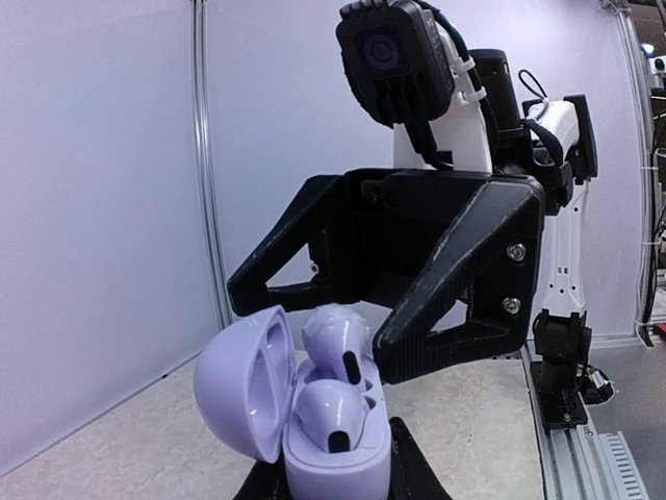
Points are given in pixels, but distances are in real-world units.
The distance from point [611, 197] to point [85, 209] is one hundred three centimetres.
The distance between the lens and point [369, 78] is fourteen centimetres.
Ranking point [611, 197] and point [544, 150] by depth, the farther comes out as point [611, 197].
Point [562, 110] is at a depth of thirty-five centimetres.
